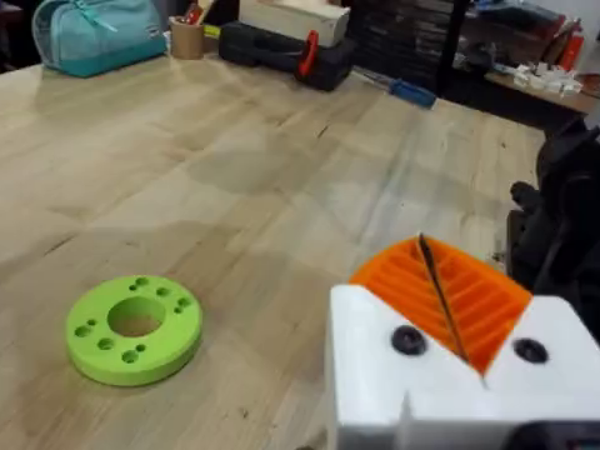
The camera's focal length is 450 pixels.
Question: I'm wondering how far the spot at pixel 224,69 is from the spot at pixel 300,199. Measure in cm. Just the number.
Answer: 43.3

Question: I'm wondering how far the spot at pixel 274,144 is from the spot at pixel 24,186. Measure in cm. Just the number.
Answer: 30.2

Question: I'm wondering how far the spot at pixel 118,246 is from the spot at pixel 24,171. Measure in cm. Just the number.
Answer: 15.7

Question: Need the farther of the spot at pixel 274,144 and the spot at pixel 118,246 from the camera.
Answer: spot at pixel 274,144

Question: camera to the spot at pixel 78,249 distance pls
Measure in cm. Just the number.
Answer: 39.7

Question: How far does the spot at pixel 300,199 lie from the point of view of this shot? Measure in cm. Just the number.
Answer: 52.3

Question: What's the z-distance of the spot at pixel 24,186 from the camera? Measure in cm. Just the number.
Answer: 45.3

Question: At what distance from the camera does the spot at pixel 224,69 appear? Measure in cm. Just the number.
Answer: 84.3

